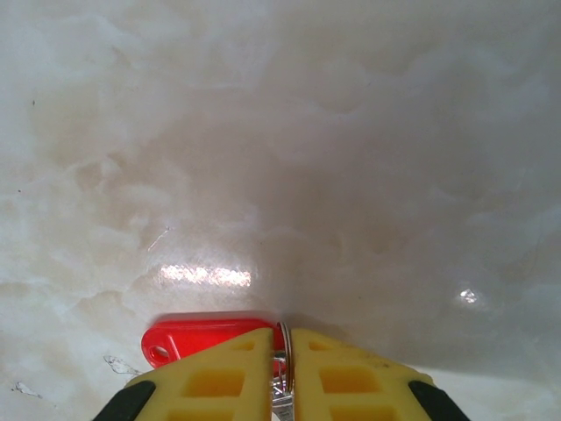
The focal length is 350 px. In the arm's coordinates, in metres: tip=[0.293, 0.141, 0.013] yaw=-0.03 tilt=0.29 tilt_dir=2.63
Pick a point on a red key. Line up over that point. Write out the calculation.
Red key: at (205, 338)
Spot straight below the gripper: (287, 332)
Gap right in the picture ≈ -0.025 m
Gap up in the picture ≈ -0.004 m
Picture right, in the arm's axes = (cos(yaw), sin(yaw)) = (cos(-0.03), sin(-0.03)) = (1.000, -0.030)
Picture up, in the arm's axes = (-sin(yaw), cos(yaw)) = (0.030, 1.000)
Move = gap right × picture right + gap up × picture up = -0.025 × (1.000, -0.030) + (-0.004) × (0.030, 1.000) = (-0.025, -0.003) m
New position = tip + move = (0.293, 0.141) + (-0.025, -0.003) = (0.268, 0.138) m
Distance to move = √((-0.025)² + (-0.003)²) = 0.025 m
Lined up before moving (within 0.02 m)? 0.025 ≥ 0.02, so no
